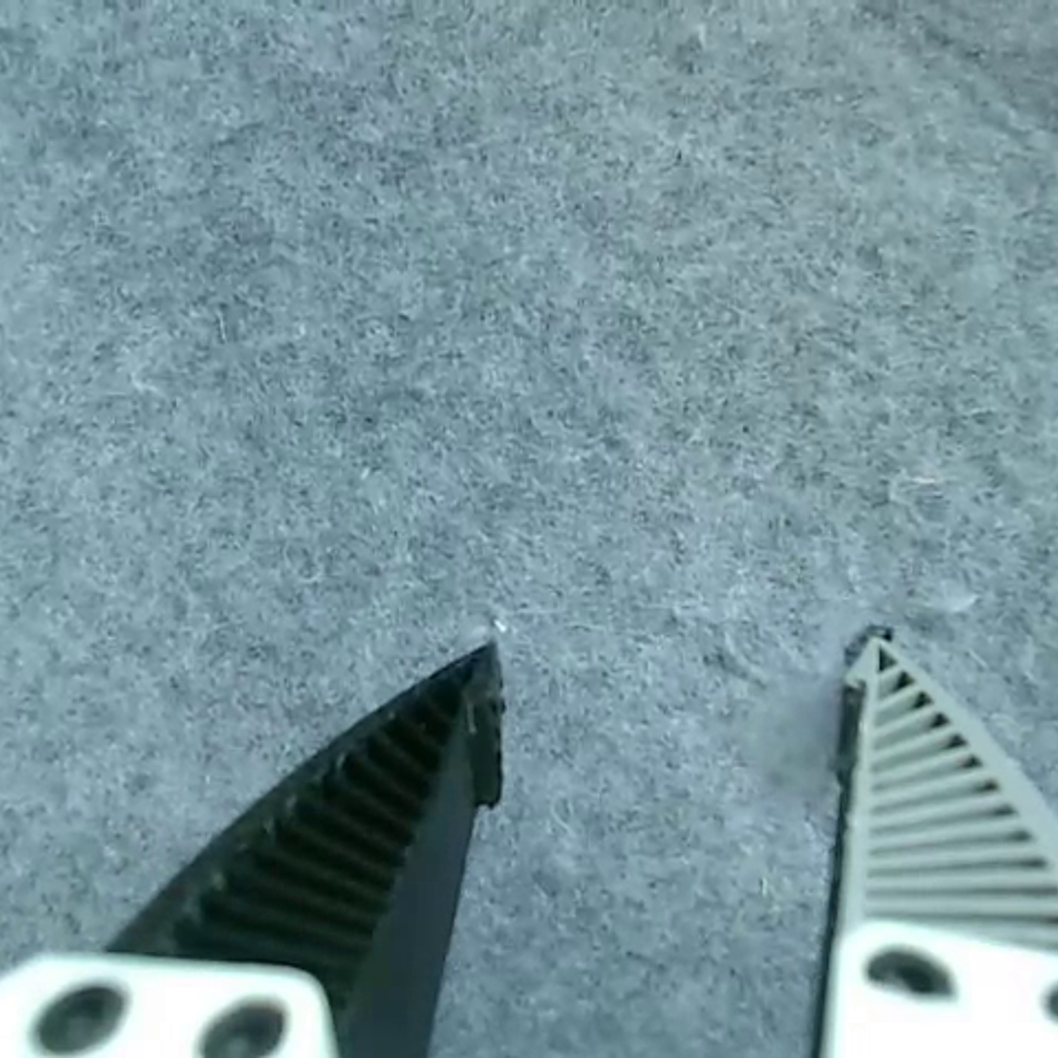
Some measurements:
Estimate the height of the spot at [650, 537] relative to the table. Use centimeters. 0.0
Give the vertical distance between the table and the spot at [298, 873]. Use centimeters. 11.0
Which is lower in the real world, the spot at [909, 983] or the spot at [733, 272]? spot at [733, 272]
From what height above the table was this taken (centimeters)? 20.4
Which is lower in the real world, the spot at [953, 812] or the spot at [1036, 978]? spot at [953, 812]
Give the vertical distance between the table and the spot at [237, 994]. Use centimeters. 12.9
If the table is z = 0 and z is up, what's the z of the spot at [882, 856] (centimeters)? 10.5
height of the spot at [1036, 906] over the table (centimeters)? 11.2
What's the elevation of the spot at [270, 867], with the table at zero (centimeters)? 11.1
